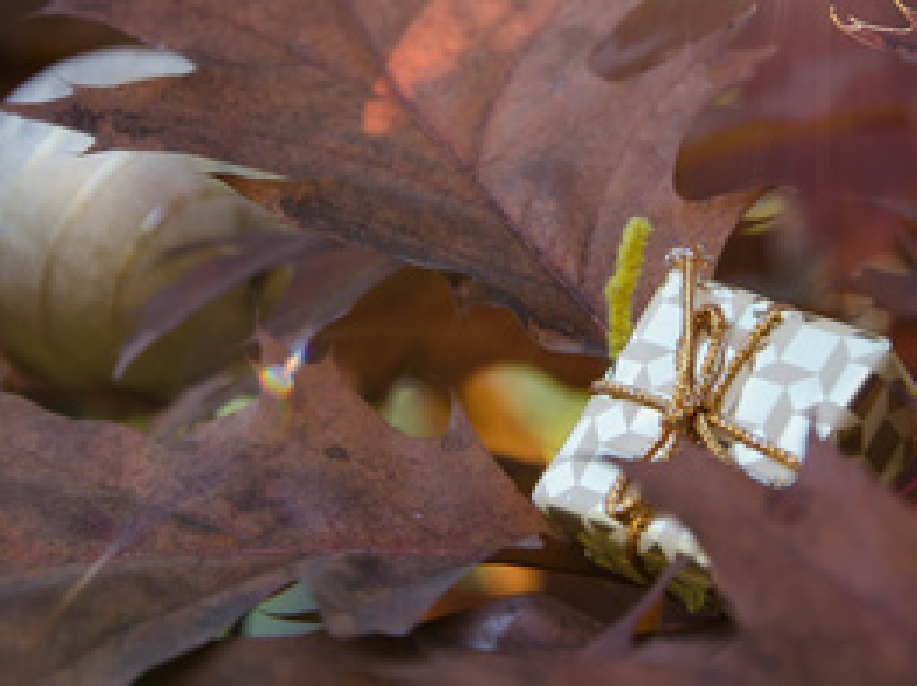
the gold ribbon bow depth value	196 mm
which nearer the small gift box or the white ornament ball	the small gift box
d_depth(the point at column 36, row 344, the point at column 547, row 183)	45 mm
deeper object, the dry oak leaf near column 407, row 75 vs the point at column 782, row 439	the dry oak leaf near column 407, row 75
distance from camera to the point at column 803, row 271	228 mm
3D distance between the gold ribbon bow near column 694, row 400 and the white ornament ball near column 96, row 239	89 mm
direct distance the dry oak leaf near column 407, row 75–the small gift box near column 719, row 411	54 mm
